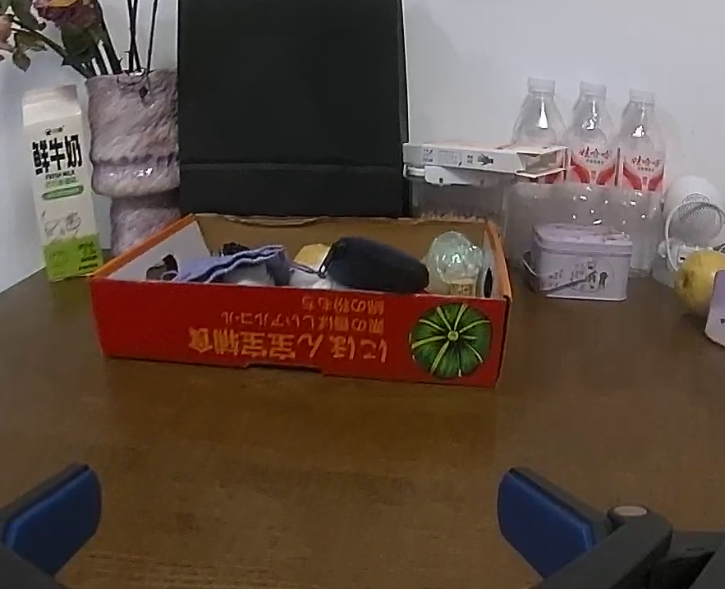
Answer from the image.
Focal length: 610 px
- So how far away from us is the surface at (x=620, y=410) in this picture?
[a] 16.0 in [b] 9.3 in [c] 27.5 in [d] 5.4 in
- a
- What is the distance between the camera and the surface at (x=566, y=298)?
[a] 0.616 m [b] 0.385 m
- a
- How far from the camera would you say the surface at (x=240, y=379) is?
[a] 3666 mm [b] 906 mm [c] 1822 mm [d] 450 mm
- d
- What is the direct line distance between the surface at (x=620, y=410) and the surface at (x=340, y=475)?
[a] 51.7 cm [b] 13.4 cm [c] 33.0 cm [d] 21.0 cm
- d
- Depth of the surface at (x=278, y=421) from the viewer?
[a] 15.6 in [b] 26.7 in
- a
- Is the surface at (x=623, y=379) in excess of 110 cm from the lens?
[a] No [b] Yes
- a
